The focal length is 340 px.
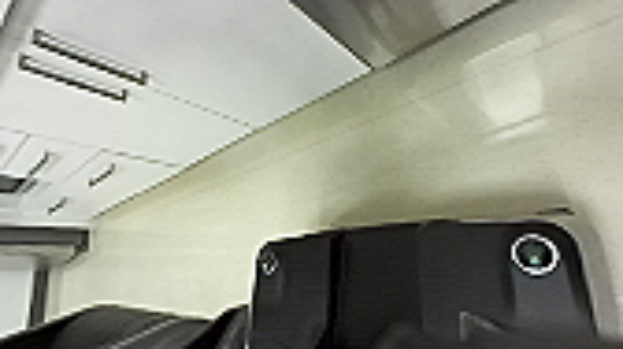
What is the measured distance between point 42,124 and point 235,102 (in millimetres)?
598

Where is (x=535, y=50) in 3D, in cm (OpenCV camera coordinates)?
(52.5, -29.0, 78.1)

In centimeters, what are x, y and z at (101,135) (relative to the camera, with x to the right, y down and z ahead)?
(-70.3, -13.1, 112.9)

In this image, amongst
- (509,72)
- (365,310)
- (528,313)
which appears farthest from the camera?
(509,72)

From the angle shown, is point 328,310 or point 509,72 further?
point 509,72

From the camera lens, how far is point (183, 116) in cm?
107.6

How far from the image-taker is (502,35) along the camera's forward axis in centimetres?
82.8

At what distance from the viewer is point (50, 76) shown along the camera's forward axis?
80.1 centimetres

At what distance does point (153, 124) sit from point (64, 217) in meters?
1.47

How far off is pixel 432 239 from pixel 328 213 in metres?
0.51

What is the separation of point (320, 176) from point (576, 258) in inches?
29.31

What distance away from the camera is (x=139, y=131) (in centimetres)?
113.5

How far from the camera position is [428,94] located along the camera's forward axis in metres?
0.93

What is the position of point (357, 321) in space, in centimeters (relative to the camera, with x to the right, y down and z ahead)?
(9.3, 29.0, 66.2)

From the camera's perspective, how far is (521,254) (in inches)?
19.17

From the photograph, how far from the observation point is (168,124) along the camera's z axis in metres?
1.11

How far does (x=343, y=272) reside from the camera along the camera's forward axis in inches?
28.42

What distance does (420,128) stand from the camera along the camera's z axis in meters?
0.92

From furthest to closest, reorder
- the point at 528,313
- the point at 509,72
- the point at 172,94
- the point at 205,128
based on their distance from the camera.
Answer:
1. the point at 205,128
2. the point at 172,94
3. the point at 509,72
4. the point at 528,313

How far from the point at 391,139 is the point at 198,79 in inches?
22.09

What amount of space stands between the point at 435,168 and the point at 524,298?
44.6 centimetres

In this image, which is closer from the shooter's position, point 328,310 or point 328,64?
point 328,310

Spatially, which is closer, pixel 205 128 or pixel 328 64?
pixel 328 64
